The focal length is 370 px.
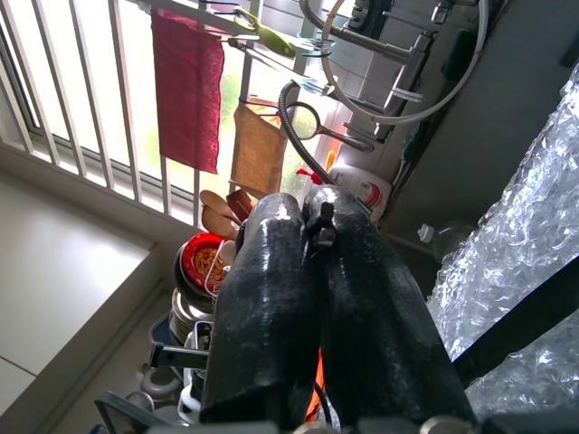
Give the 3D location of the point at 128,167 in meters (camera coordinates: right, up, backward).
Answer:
(-0.482, 0.129, -1.084)

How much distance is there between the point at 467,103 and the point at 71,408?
4.017ft

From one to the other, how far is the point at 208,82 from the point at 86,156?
625mm

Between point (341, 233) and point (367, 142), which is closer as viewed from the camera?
point (341, 233)

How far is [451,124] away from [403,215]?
19.2cm

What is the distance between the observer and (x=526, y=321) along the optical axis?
9.7cm

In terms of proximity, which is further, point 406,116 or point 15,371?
point 15,371

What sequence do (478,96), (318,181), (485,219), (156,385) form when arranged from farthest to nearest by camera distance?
(156,385)
(318,181)
(478,96)
(485,219)

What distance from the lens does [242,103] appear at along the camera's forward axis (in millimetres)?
714

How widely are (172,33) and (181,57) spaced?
0.044 metres

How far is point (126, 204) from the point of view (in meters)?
1.089

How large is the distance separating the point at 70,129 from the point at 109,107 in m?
0.152

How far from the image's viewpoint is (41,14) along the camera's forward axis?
0.843 metres

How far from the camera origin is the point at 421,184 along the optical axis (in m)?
0.610

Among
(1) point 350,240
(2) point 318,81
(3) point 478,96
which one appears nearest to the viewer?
(1) point 350,240

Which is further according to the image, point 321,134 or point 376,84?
point 321,134

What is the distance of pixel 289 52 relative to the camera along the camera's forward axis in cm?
56.3

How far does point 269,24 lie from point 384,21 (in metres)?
0.237

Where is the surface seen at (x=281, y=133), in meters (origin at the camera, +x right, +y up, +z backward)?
(-0.017, 0.161, -0.752)

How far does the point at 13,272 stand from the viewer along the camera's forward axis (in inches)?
39.26

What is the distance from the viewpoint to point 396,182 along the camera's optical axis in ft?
2.128

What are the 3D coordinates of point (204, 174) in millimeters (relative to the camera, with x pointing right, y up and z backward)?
(-214, 93, -914)

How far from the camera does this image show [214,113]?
76.9 centimetres
